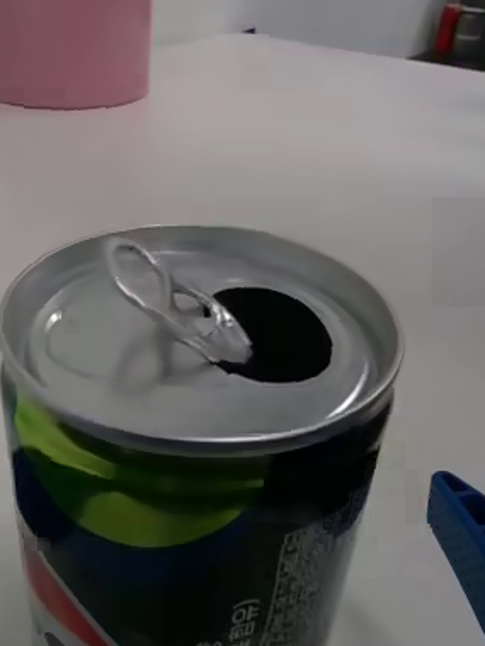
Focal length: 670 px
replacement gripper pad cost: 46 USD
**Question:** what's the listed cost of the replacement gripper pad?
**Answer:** 46 USD

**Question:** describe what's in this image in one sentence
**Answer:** An opened drink can with its tab bent up sits on a white surface, with part of a pink object behind it and a blue piece poking in at the right edge.

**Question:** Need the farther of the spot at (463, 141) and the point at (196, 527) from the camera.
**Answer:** spot at (463, 141)

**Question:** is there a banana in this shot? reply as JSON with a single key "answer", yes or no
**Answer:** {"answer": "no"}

